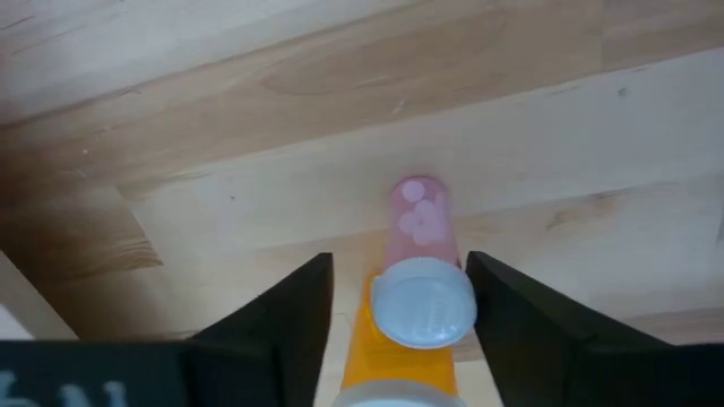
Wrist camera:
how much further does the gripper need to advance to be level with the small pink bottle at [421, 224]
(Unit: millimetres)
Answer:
Looks like 11 millimetres.
